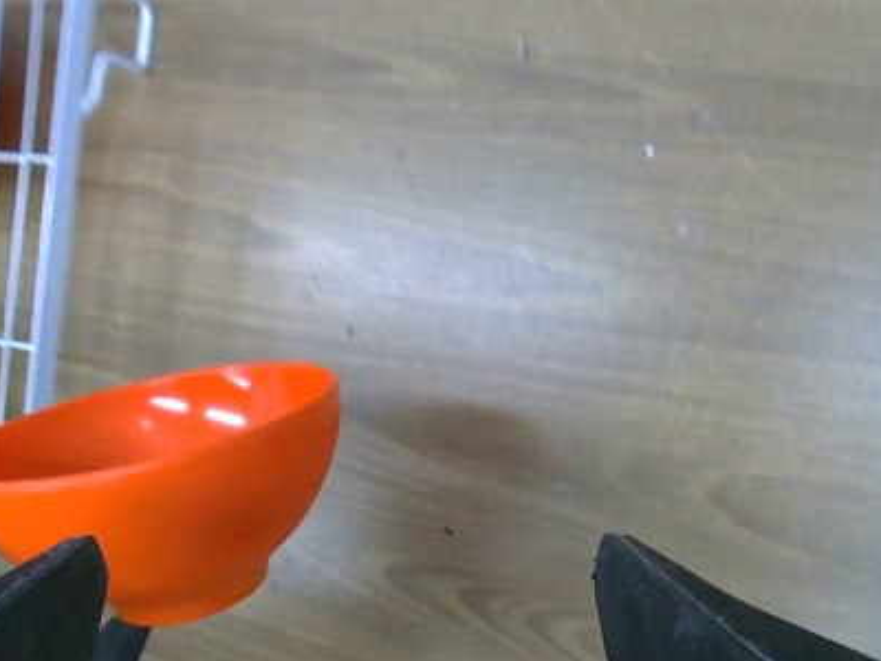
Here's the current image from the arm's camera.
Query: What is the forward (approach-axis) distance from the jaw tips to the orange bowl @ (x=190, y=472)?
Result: 0.043 m
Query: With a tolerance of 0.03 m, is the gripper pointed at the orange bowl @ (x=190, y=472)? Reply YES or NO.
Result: NO
